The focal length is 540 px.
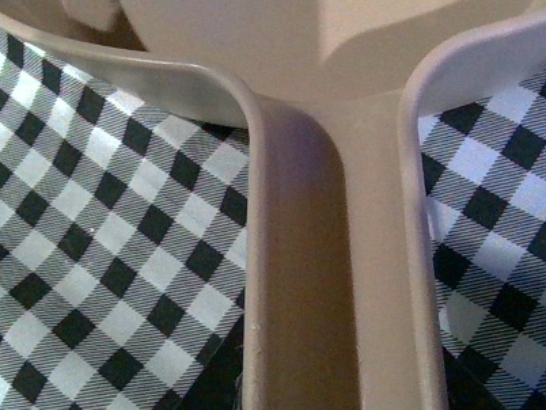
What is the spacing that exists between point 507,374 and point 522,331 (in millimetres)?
12

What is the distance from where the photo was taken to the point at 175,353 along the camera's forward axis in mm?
160

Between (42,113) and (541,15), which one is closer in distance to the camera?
(541,15)

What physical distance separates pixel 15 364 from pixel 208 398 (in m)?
0.113

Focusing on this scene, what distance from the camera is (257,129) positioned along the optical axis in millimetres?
89

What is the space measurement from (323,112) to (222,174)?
63mm

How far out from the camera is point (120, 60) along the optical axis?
99 millimetres

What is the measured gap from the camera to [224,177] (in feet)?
0.554

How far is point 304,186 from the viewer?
0.331 feet

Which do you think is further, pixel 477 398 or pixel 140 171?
pixel 140 171

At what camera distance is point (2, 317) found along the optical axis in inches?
6.60

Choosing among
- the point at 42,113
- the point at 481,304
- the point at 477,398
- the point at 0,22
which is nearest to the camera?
the point at 477,398

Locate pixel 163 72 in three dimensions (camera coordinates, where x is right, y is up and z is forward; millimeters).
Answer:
(-20, 24, 98)

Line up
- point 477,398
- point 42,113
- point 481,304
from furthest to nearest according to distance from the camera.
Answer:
point 42,113 → point 481,304 → point 477,398

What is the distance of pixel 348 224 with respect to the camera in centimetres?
9.9

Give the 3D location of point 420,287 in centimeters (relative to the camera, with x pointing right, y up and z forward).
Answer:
(2.2, -1.2, 7.9)

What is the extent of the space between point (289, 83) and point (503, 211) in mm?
71

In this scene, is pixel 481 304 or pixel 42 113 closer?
pixel 481 304

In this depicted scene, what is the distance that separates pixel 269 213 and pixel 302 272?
0.50 inches

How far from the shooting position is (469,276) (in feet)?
0.488

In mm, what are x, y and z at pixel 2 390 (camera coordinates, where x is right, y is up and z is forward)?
(-83, -57, 164)

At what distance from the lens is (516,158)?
6.04 inches

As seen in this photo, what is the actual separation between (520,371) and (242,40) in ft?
0.404
